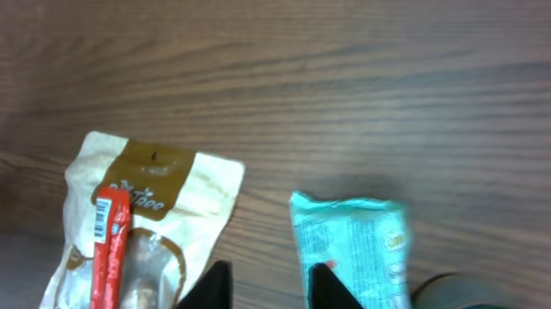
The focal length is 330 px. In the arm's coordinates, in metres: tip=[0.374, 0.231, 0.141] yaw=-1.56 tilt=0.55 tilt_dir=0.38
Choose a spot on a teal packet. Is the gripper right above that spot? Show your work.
Teal packet: pixel (352, 234)
Where the gripper would land: (316, 225)
Gap right in the picture ~ 0.024 m
Gap up in the picture ~ -0.004 m
Picture right, in the arm's axes = (cos(yaw), sin(yaw)) = (cos(-1.56), sin(-1.56)) = (0.011, -1.000)
Picture up, in the arm's axes = (-sin(yaw), cos(yaw)) = (1.000, 0.011)
Move = gap right * picture right + gap up * picture up = 0.024 * (0.011, -1.000) + (-0.004) * (1.000, 0.011) = (-0.004, -0.024) m
New position = tip + move = (0.374, 0.231) + (-0.004, -0.024) = (0.370, 0.207) m
Distance to move = sqrt((-0.004)**2 + (-0.024)**2) = 0.024 m
Lined up (within 0.02 m)? 0.024 >= 0.02, so no
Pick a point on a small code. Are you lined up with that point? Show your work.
Small code: pixel (102, 204)
Where the gripper would land: (316, 225)
Gap right in the picture ~ -0.160 m
Gap up in the picture ~ 0.012 m
Picture right, in the arm's axes = (cos(yaw), sin(yaw)) = (cos(-1.56), sin(-1.56)) = (0.011, -1.000)
Picture up, in the arm's axes = (-sin(yaw), cos(yaw)) = (1.000, 0.011)
Move = gap right * picture right + gap up * picture up = -0.160 * (0.011, -1.000) + 0.012 * (1.000, 0.011) = (0.010, 0.160) m
New position = tip + move = (0.374, 0.231) + (0.010, 0.160) = (0.384, 0.391) m
Distance to move = sqrt(0.010**2 + 0.160**2) = 0.160 m
Lined up (within 0.02 m)? 0.160 >= 0.02, so no
